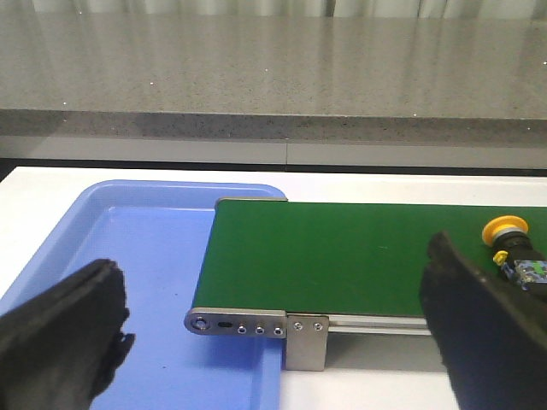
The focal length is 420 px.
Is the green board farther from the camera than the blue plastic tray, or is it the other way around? the blue plastic tray
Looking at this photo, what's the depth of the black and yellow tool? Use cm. 34.3 cm
